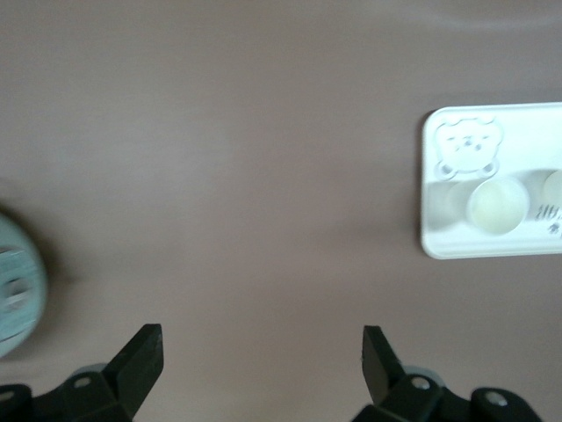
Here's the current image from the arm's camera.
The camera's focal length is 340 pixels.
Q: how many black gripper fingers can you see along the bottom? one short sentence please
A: there are two black gripper fingers.
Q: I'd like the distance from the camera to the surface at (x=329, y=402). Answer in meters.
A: Judging by eye, the surface at (x=329, y=402) is 0.558 m from the camera.
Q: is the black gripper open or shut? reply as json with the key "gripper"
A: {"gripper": "open"}
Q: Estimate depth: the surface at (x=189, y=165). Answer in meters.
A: The surface at (x=189, y=165) sits 0.500 m from the camera.
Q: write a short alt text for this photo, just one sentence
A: a white tray with a bear drawing and a round teal object sit at opposite sides of a plain greyish surface, with part of a black robot gripper in view.
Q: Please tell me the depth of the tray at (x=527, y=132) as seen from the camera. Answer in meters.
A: The tray at (x=527, y=132) sits 0.494 m from the camera.
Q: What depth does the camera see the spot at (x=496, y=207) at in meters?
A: In camera coordinates, the spot at (x=496, y=207) has a depth of 0.479 m.
